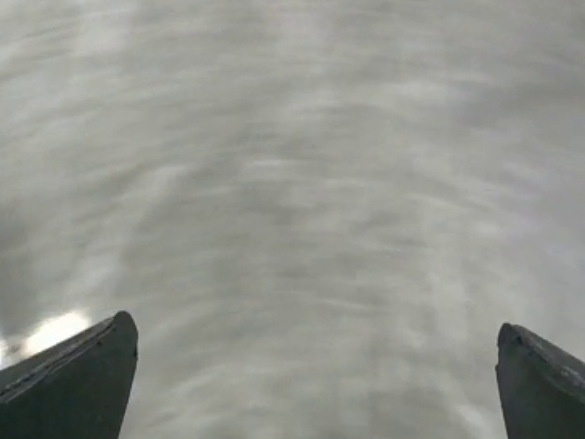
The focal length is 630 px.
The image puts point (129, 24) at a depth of 0.480 m.
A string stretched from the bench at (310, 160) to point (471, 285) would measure 0.162 m.
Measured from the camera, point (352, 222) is 0.481 m away.
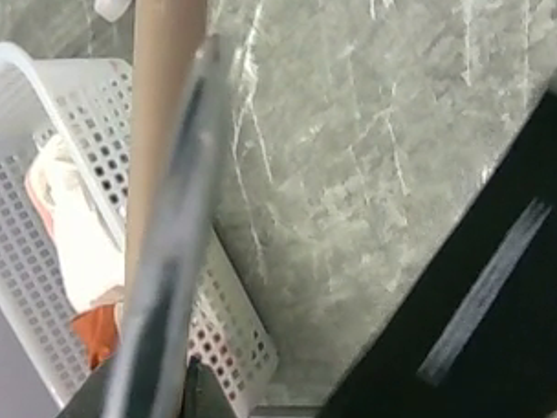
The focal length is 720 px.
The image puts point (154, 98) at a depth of 0.104 m.
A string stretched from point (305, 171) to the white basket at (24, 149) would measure 0.326 m.
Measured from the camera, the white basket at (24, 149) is 0.682 m away.
